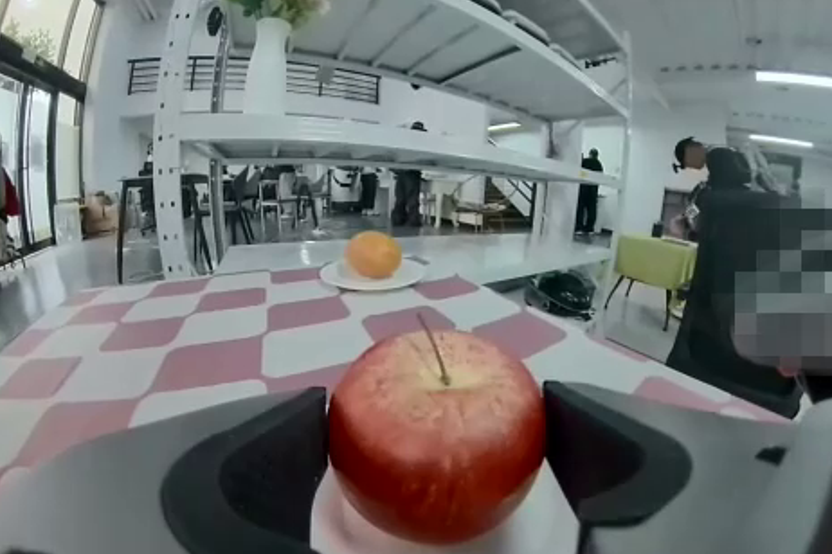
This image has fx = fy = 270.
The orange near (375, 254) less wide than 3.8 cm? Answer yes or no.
no

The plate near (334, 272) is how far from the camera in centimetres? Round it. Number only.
38

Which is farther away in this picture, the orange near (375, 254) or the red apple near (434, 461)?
orange

